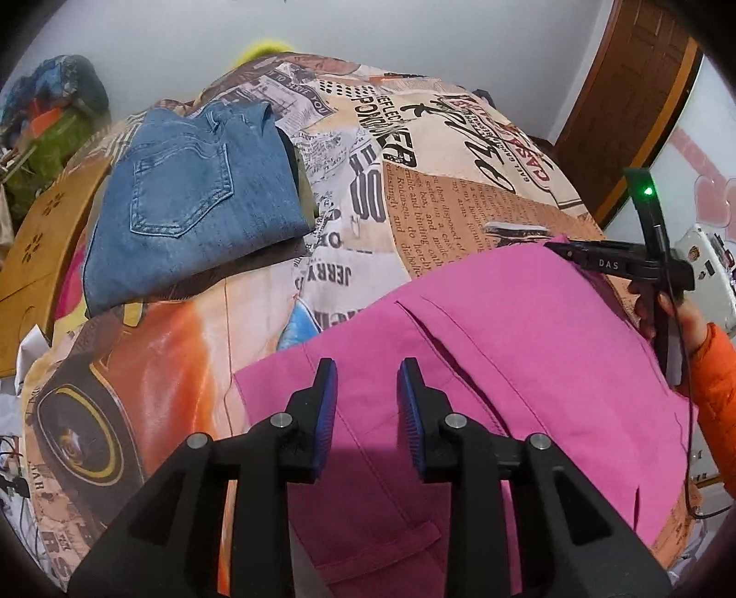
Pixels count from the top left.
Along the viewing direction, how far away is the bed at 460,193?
274 mm

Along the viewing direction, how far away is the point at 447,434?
70 mm

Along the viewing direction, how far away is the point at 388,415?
107 mm

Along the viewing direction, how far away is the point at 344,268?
186 mm

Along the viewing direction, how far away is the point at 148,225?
179 mm

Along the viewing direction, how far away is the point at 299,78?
418 mm

